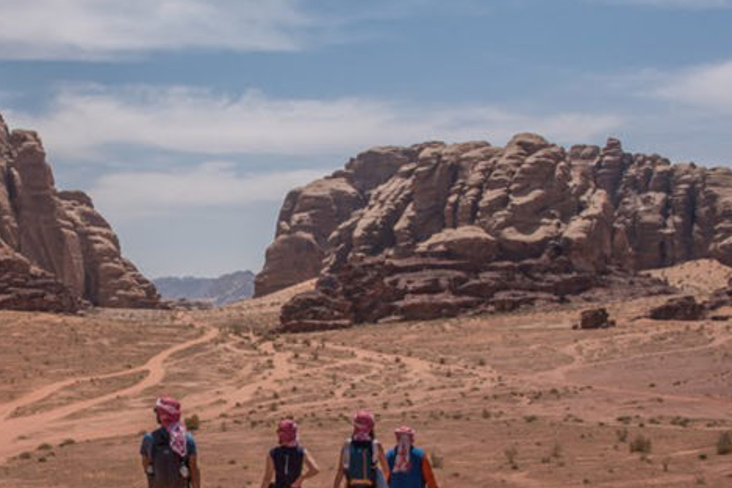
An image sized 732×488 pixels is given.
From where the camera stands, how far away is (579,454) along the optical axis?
955 inches

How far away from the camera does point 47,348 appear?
2276 inches

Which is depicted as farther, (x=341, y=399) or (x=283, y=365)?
(x=283, y=365)

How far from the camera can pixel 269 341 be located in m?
73.5

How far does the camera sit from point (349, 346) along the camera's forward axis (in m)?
68.7

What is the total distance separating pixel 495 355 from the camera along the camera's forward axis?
60308 mm

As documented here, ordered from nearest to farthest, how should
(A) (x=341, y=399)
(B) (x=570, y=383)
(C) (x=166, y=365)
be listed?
(A) (x=341, y=399) → (B) (x=570, y=383) → (C) (x=166, y=365)

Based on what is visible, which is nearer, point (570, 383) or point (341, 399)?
point (341, 399)

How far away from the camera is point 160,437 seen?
9629 mm

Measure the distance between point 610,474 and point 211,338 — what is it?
2215 inches

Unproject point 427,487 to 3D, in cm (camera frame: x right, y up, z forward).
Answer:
(87, -357, 1291)

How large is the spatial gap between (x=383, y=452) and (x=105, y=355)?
47.7 meters

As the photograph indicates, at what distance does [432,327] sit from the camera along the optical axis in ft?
264

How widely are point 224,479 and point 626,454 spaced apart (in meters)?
10.9

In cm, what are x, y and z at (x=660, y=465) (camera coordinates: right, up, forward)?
(703, -546, 2249)

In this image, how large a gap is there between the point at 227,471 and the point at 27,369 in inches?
1205

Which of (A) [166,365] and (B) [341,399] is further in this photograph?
(A) [166,365]

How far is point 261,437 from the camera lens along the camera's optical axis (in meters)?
27.4

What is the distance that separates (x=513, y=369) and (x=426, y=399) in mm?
15117

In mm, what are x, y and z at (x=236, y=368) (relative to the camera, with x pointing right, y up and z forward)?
(-8012, -7718, 53306)

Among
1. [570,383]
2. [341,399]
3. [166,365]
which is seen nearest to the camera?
[341,399]

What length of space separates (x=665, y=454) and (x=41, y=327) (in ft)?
183

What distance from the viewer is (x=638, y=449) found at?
24.4 m
